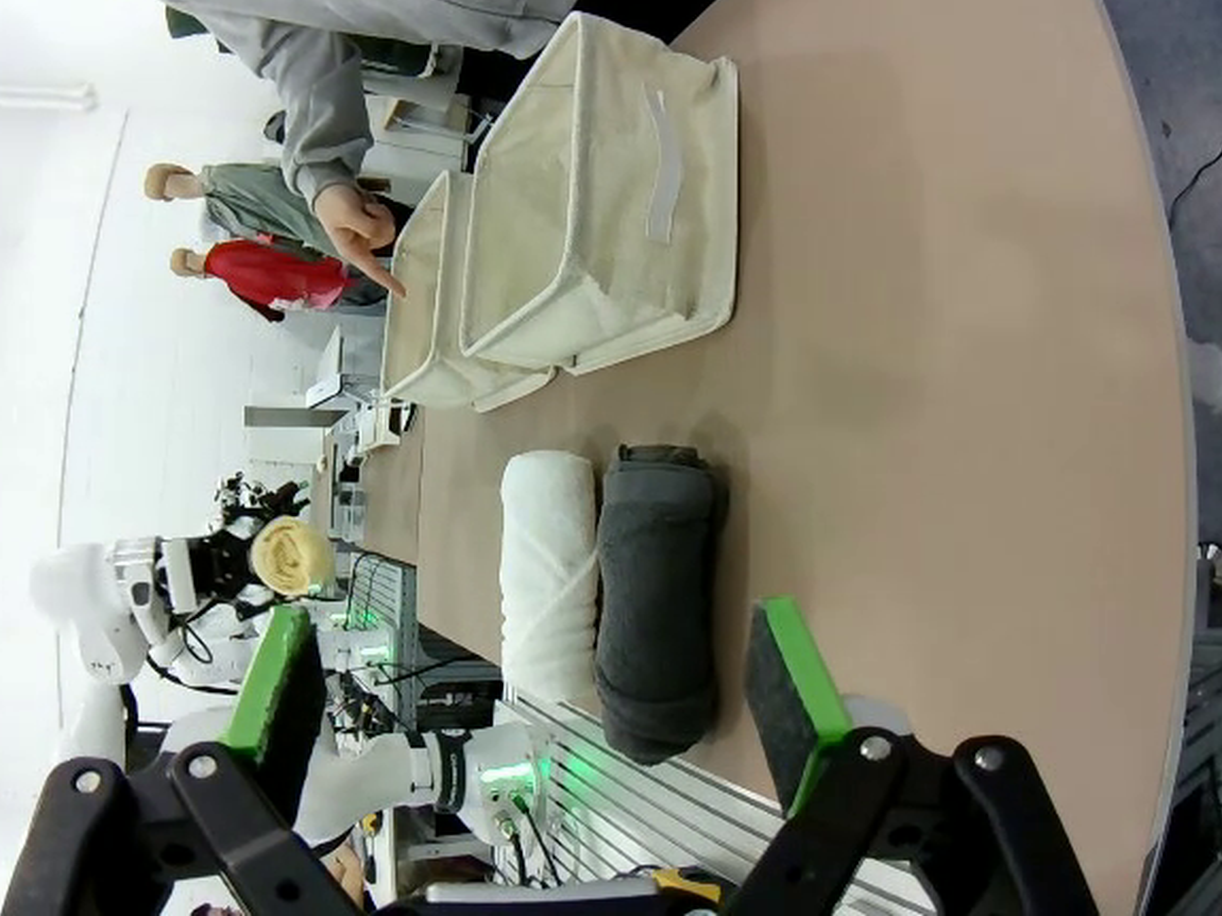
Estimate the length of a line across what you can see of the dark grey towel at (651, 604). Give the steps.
Actual size ~ 7.1 cm
Endpoints: (601, 603), (707, 607)
Size in the image = sqrt((707 - 601)**2 + (607 - 603)**2) = 106 px
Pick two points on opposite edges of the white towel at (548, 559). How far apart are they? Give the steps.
Actual size ~ 21.3 cm
Endpoints: (548, 451), (548, 700)
Size in the image = 700 - 451 = 249 px
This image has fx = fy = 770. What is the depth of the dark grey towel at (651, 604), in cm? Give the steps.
Depth = focal length * actual size / size in the image = 770 * 7.1 / 106 = 51.6 cm
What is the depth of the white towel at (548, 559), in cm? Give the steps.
Depth = focal length * actual size / size in the image = 770 * 21.3 / 249 = 65.9 cm
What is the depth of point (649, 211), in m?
0.501
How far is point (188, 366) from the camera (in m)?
5.217
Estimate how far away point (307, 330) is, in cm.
566.8
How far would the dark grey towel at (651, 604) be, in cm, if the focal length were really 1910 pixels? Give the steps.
Depth = focal length * actual size / size in the image = 1910 * 7.1 / 106 = 127.9 cm
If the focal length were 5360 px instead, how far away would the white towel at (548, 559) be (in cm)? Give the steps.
Depth = focal length * actual size / size in the image = 5360 * 21.3 / 249 = 458.5 cm
